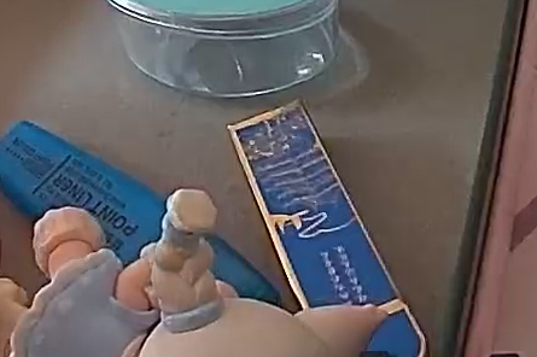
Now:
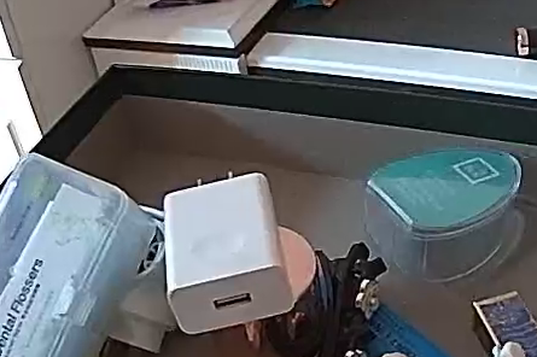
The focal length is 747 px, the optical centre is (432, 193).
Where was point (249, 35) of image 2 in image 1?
out of view
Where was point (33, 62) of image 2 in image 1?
out of view
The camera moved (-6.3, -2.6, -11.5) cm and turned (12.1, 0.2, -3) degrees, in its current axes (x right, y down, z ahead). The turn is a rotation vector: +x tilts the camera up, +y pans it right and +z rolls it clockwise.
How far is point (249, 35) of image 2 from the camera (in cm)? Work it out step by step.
Same point in image 1: out of view, so can't triangulate
Estimated depth ≈ 111.4 cm
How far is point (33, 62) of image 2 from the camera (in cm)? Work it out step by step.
Same point in image 1: out of view, so can't triangulate
Estimated depth ≈ 101.6 cm
